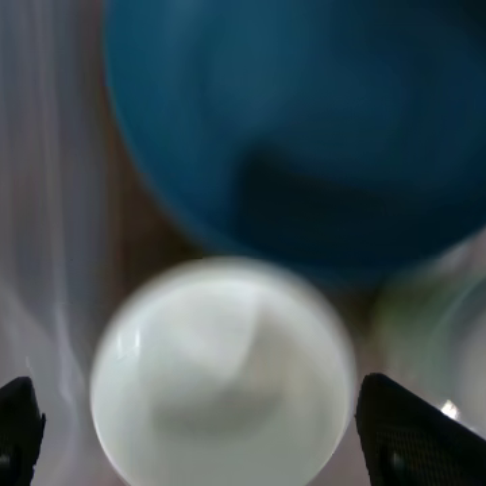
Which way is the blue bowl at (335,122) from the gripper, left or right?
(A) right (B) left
A
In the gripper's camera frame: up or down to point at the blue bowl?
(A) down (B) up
B
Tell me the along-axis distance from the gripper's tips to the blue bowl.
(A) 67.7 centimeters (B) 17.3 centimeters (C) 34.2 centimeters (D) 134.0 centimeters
B
